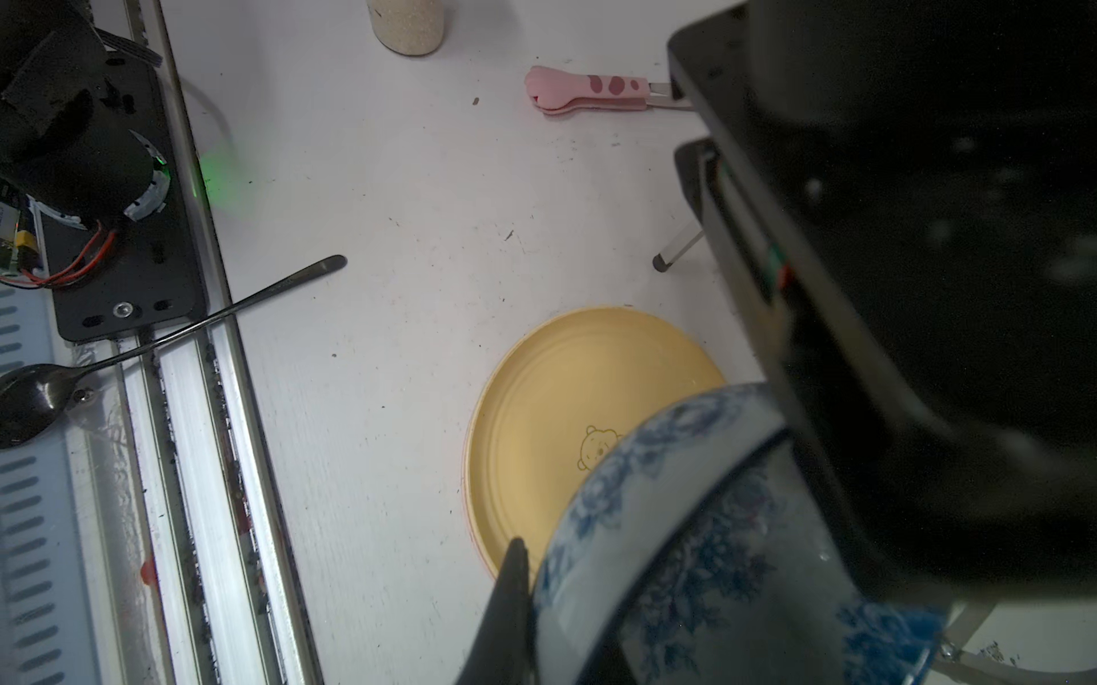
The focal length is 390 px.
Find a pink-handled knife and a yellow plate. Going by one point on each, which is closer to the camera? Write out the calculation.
Pink-handled knife: at (561, 91), depth ≈ 36.0 cm
Yellow plate: at (607, 362), depth ≈ 28.6 cm
Comparison: 28.6 < 36.0
Closer: yellow plate
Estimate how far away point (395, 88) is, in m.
0.34
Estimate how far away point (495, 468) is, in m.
0.26
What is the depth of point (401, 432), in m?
0.27
